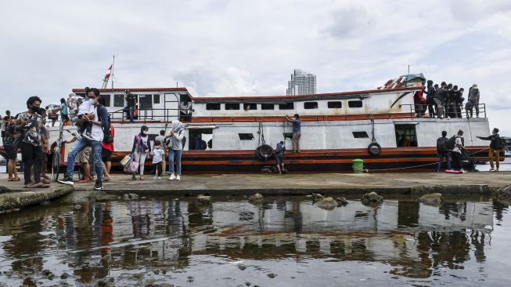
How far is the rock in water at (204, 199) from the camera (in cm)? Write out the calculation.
Opposite edges: (195, 198), (211, 199)
True size ≈ 27.9 cm
Size in the image = √((211 − 195)² + (199 − 198)²) = 16 px
Focal length ≈ 370 px
Depth = focal length × true size ÷ size in the image = 370 × 27.9 ÷ 16 = 645.2 cm
